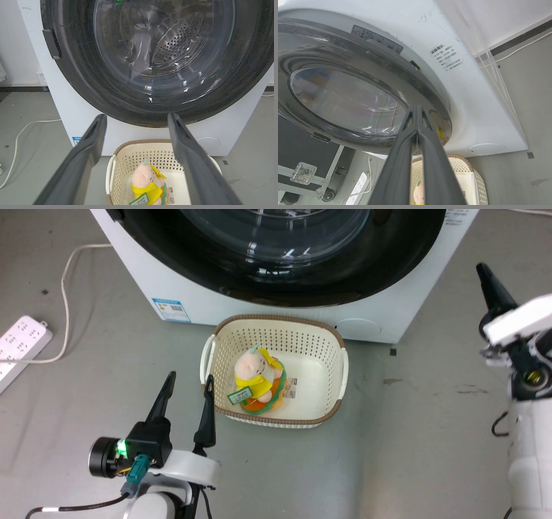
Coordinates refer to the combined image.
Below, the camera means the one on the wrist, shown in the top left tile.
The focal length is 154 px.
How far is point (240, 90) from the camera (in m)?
0.363
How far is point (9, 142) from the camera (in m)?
0.734
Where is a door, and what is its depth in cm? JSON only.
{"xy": [161, 104], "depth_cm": 40.7}
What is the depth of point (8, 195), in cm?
53.3
